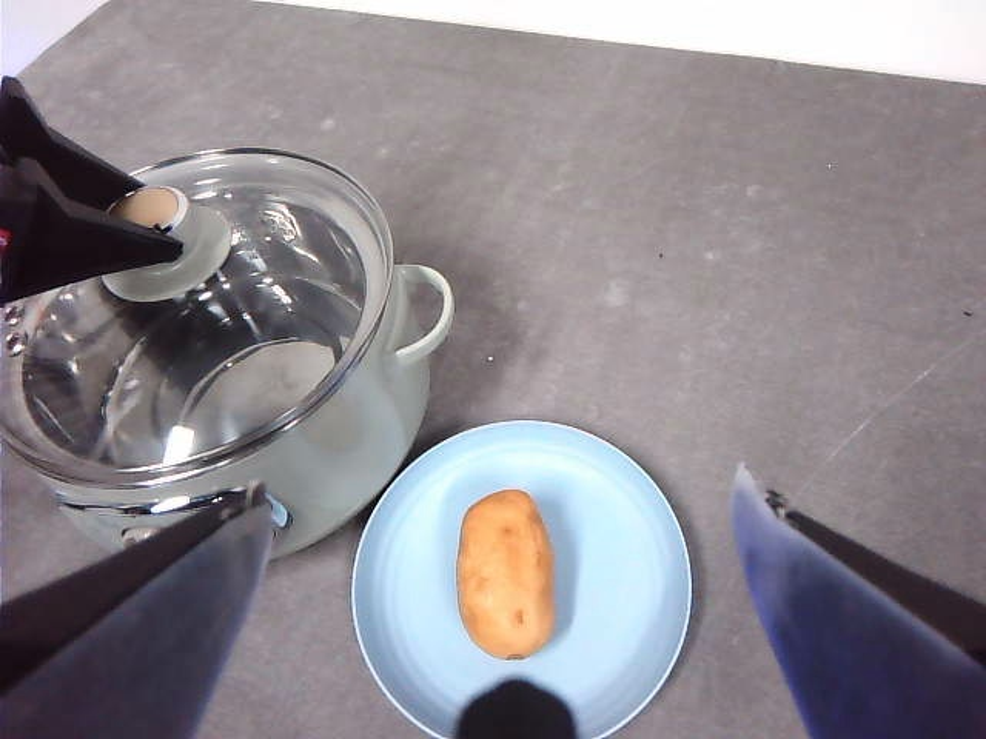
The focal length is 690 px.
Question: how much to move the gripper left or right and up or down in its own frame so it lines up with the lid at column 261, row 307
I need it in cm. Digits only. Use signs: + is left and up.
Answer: 18, -7

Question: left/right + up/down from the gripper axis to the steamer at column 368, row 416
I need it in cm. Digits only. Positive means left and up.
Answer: 8, -10

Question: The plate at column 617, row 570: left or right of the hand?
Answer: right

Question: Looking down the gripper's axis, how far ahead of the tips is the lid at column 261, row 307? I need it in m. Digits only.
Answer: 0.38

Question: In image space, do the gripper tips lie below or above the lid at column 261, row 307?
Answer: Below

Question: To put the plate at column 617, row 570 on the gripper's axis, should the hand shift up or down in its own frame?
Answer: down

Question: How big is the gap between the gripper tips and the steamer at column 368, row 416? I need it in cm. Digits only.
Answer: 28

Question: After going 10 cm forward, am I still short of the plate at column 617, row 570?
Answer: Yes

